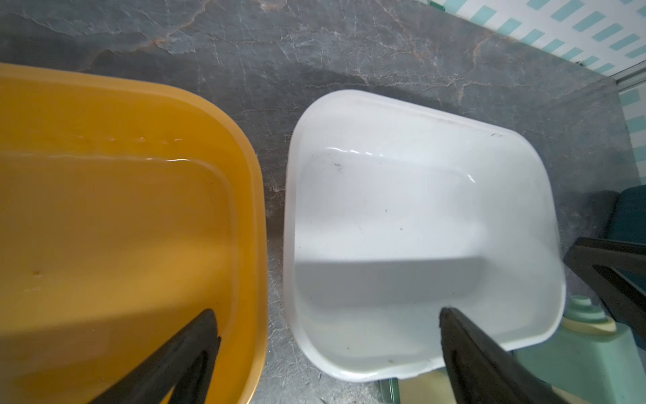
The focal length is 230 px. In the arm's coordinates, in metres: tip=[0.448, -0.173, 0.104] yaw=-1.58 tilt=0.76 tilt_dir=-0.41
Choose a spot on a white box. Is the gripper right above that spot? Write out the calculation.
White box: pixel (401, 209)
Spot straight below the gripper: (286, 290)
Gap right in the image ~ 0.111 m
Gap up in the image ~ 0.065 m
Image right, in the arm's axes = (cos(yaw), sin(yaw)) = (cos(-1.58), sin(-1.58)) = (-0.009, -1.000)
Image up, in the arm's axes = (-sin(yaw), cos(yaw)) = (1.000, -0.009)
Move = gap right * image right + gap up * image up = 0.111 * (-0.009, -1.000) + 0.065 * (1.000, -0.009) = (0.064, -0.112) m
Goal = tip + move = (0.448, -0.173) + (0.064, -0.112) = (0.512, -0.285) m
Length of the move = sqrt(0.064**2 + (-0.112)**2) = 0.129 m
Lined up (within 0.02 m)? 0.129 >= 0.02, so no
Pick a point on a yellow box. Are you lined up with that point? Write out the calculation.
Yellow box: pixel (122, 209)
Spot straight below the gripper: (286, 290)
Gap right in the image ~ -0.110 m
Gap up in the image ~ 0.052 m
Image right, in the arm's axes = (cos(yaw), sin(yaw)) = (cos(-1.58), sin(-1.58)) = (-0.009, -1.000)
Image up, in the arm's axes = (-sin(yaw), cos(yaw)) = (1.000, -0.009)
Move = gap right * image right + gap up * image up = -0.110 * (-0.009, -1.000) + 0.052 * (1.000, -0.009) = (0.053, 0.110) m
Goal = tip + move = (0.448, -0.173) + (0.053, 0.110) = (0.501, -0.063) m
Length of the move = sqrt(0.053**2 + 0.110**2) = 0.122 m
Lined up (within 0.02 m)? 0.122 >= 0.02, so no
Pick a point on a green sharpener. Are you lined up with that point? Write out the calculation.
Green sharpener: pixel (576, 363)
Spot straight below the gripper: (286, 290)
Gap right in the image ~ 0.246 m
Gap up in the image ~ -0.062 m
Image right, in the arm's axes = (cos(yaw), sin(yaw)) = (cos(-1.58), sin(-1.58)) = (-0.009, -1.000)
Image up, in the arm's axes = (-sin(yaw), cos(yaw)) = (1.000, -0.009)
Move = gap right * image right + gap up * image up = 0.246 * (-0.009, -1.000) + (-0.062) * (1.000, -0.009) = (-0.064, -0.245) m
Goal = tip + move = (0.448, -0.173) + (-0.064, -0.245) = (0.384, -0.418) m
Length of the move = sqrt((-0.064)**2 + (-0.245)**2) = 0.253 m
Lined up (within 0.02 m)? 0.253 >= 0.02, so no
